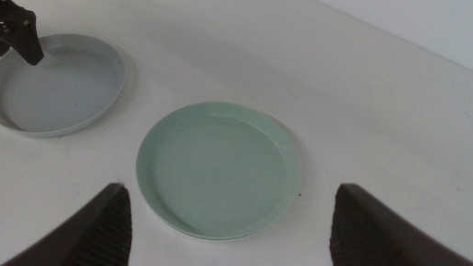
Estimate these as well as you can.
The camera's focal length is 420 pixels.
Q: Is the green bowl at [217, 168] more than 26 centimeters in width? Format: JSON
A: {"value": false}
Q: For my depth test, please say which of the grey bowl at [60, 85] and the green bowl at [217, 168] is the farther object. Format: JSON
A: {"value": "grey bowl"}
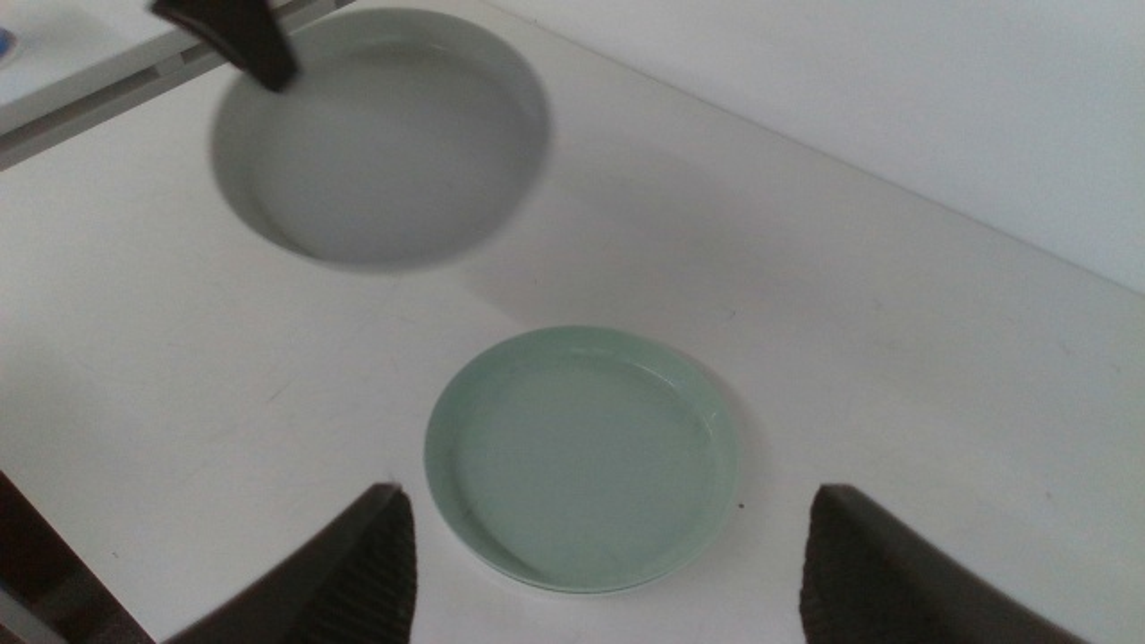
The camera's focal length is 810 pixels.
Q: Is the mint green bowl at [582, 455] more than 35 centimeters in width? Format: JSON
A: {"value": false}
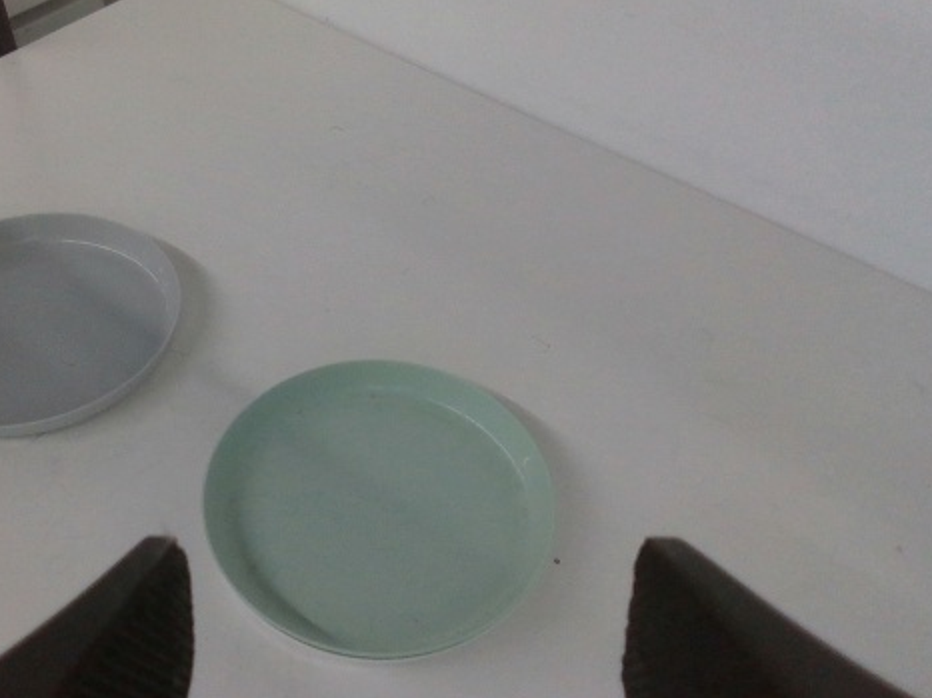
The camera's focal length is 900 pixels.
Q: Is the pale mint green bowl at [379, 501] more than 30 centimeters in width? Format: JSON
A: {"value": false}
